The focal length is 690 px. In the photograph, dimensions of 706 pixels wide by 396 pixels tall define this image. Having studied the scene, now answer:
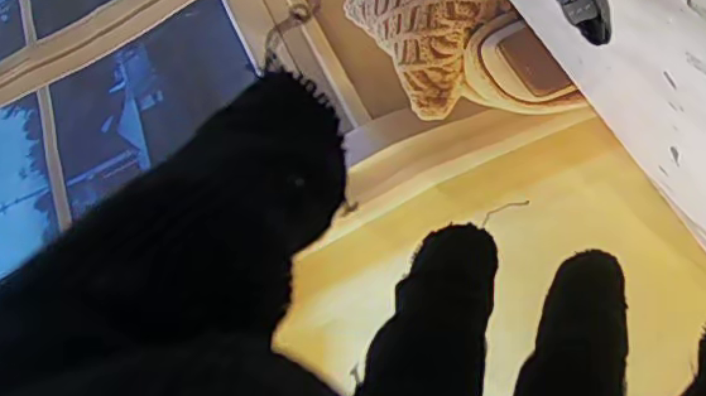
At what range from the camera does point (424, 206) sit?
61.0cm

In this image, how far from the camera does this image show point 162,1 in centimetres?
81.9

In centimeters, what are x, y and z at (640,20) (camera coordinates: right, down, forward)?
(15.9, -9.8, 35.5)

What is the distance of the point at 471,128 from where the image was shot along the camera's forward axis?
639mm

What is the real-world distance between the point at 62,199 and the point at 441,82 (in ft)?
1.248

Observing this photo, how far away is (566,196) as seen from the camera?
58.4 cm

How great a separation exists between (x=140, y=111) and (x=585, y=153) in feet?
1.479

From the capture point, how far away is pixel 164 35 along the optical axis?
79.3 cm

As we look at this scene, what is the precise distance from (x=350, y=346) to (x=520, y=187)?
196mm

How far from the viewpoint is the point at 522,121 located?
2.071ft

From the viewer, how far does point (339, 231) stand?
623mm

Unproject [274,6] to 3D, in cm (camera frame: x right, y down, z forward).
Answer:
(-8.0, -20.7, 76.5)

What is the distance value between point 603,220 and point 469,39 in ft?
0.789

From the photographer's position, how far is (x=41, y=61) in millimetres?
836

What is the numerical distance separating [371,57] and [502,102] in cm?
14.3

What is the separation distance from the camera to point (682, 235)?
1.772 feet

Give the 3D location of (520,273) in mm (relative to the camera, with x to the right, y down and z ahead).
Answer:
(140, 62, 562)
